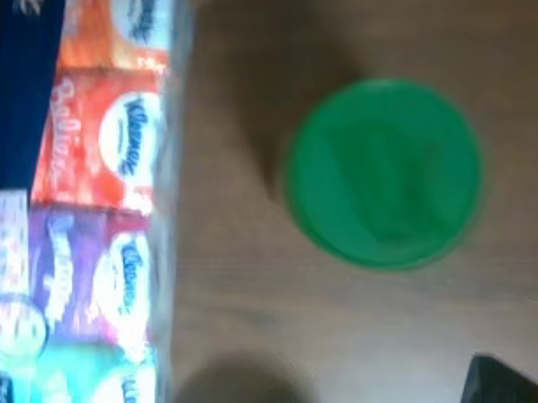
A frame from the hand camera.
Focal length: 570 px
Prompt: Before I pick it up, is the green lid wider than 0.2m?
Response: No.

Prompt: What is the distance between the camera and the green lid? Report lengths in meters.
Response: Around 0.195m.

